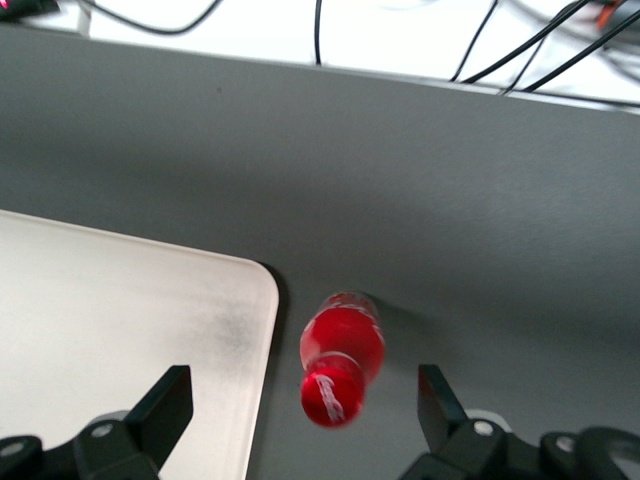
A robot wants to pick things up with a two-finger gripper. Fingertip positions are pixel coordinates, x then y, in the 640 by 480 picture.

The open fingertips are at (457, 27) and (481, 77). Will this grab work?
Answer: No

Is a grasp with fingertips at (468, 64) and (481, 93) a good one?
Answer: No

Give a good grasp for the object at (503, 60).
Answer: [[499, 47], [515, 75]]

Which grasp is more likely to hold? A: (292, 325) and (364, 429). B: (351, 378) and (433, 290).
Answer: A

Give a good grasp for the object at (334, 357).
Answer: [[284, 365], [387, 381]]

